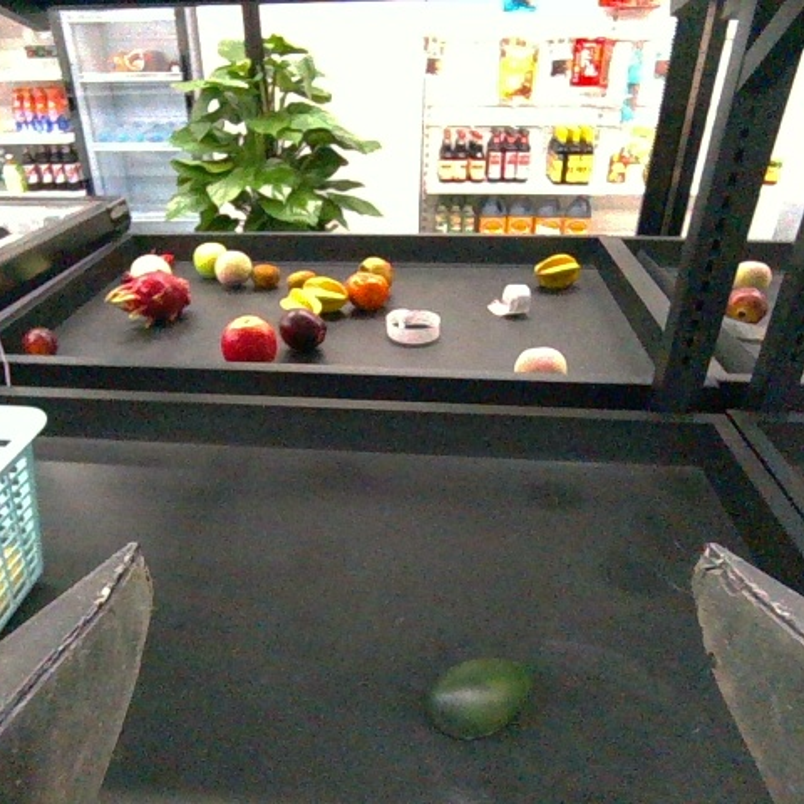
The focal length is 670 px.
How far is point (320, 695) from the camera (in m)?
0.574
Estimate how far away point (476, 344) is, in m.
1.176
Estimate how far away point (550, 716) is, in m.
0.547
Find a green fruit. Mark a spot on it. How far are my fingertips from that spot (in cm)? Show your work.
Where the fingertips would meet: pixel (404, 560), depth ≈ 10.0 cm
Green fruit: pixel (479, 695), depth ≈ 52.8 cm
Ahead = object depth − fingertip depth = 52.8 − 10.0 = 42.8 cm
Right of the fingertips ≈ 9.4 cm
Down from the fingertips ≈ 20.5 cm
Distance = √(ahead² + right² + down²) = √(42.8² + 9.4² + 20.5²) = 48.4 cm
